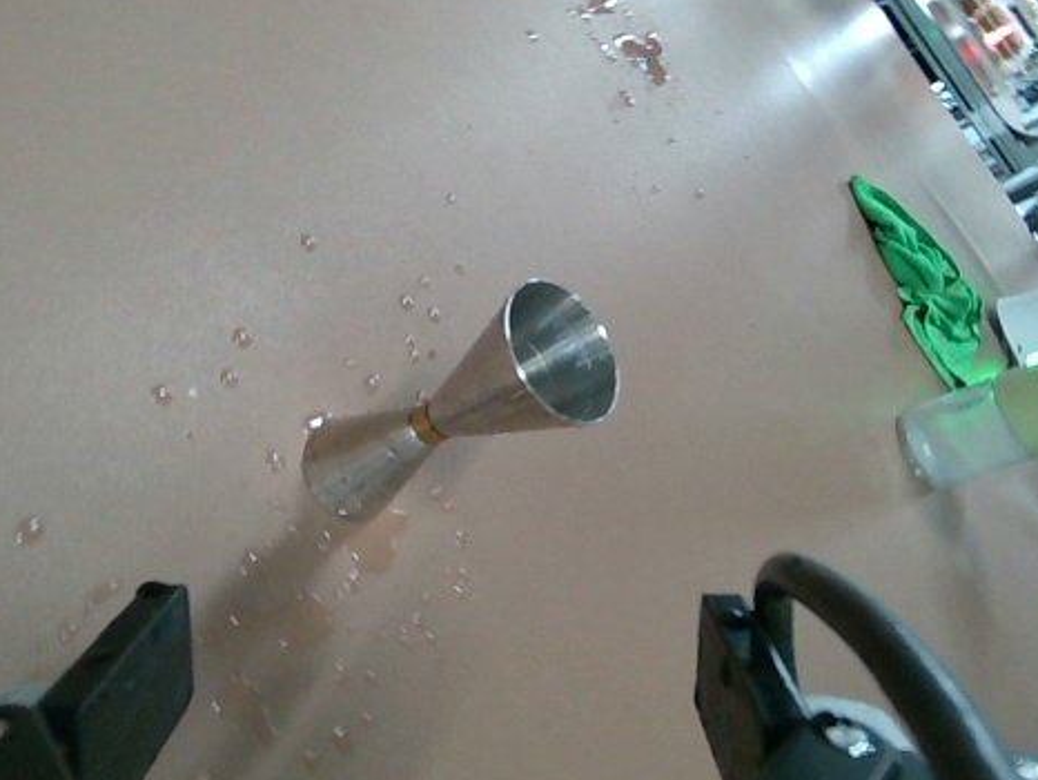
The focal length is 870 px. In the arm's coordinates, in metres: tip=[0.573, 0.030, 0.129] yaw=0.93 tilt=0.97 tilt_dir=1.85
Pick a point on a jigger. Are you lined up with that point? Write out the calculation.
Jigger: pixel (515, 397)
Spot straight below the gripper: (157, 737)
Gap right in the picture ≈ 0.044 m
Gap up in the picture ≈ 0.080 m
Picture right, in the arm's axes = (cos(yaw), sin(yaw)) = (cos(0.93), sin(0.93)) = (0.598, 0.802)
Picture up, in the arm's axes = (-sin(yaw), cos(yaw)) = (-0.802, 0.598)
Move = gap right × picture right + gap up × picture up = 0.044 × (0.598, 0.802) + 0.080 × (-0.802, 0.598) = (-0.038, 0.083) m
Goal = tip + move = (0.573, 0.030) + (-0.038, 0.083) = (0.535, 0.113) m
Length of the move = √((-0.038)² + 0.083²) = 0.091 m
Lined up (within 0.02 m)? 0.091 ≥ 0.02, so no
